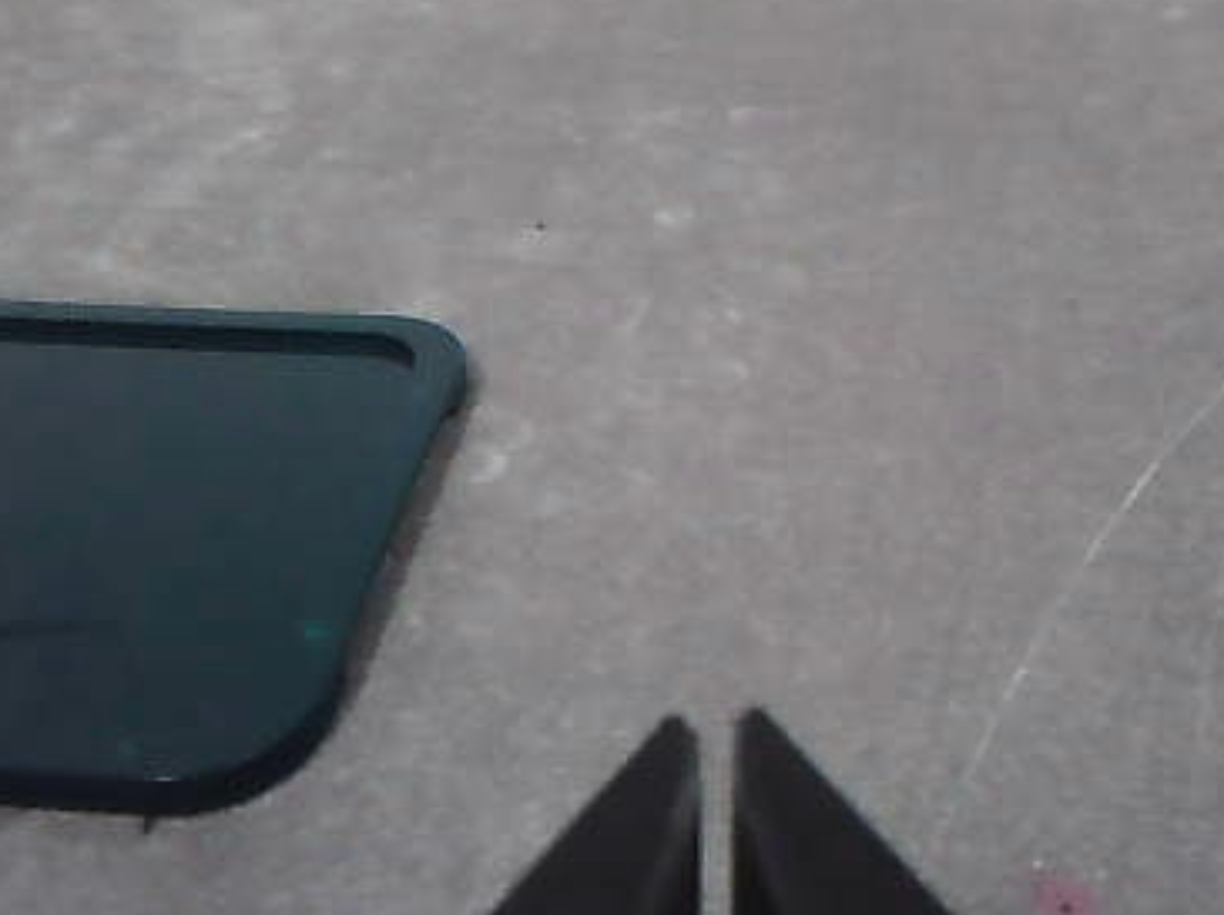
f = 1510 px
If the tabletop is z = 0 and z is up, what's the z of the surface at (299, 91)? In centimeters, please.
0.0

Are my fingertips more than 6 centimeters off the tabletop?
Yes

